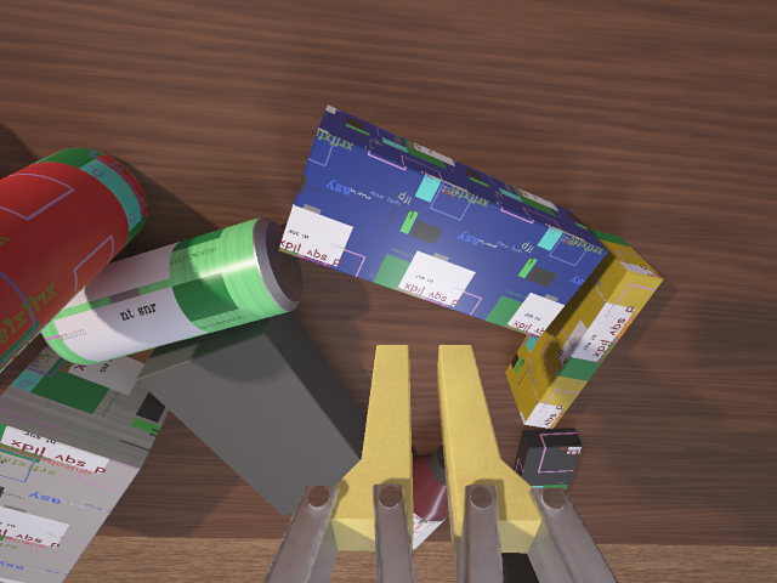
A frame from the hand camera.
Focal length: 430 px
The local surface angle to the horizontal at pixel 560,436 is 90 deg.
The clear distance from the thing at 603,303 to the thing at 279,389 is 12 centimeters.
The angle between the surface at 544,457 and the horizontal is 0 deg.
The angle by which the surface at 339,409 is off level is 90 deg.
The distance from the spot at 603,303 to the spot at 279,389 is 19 centimeters.
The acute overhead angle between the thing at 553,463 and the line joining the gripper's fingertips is 89 deg.
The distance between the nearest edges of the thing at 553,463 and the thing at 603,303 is 6 centimeters.
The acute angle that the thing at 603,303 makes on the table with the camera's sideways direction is 75 deg.
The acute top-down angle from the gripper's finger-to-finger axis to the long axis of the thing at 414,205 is 25 deg.
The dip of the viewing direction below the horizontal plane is 55 deg.
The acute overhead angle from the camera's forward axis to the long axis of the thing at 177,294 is 76 deg.
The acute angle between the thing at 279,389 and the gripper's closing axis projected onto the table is 69 deg.
